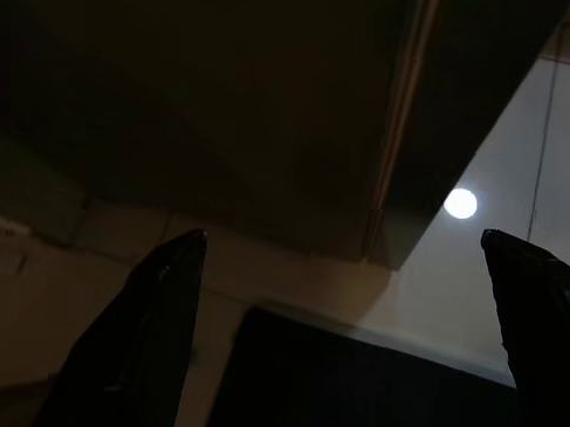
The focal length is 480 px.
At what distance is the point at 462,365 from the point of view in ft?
2.24

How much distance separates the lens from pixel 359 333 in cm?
72.0

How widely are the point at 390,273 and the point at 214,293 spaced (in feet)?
0.92

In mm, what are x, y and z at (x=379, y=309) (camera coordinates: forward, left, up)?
(727, -145, -146)

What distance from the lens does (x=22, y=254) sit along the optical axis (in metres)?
0.85

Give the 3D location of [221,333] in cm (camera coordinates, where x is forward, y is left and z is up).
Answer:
(75.0, 9.6, -18.5)

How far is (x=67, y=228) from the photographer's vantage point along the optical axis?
32.76 inches

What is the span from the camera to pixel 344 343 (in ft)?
2.35

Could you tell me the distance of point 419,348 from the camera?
69.9cm

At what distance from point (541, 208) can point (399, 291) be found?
0.852 feet

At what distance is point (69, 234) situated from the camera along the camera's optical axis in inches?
33.28

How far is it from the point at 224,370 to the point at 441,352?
12.66 inches

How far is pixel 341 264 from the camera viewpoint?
0.76 m

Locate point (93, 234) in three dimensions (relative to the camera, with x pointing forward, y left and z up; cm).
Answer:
(85.1, 33.2, -3.6)

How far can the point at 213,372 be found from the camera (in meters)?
0.73
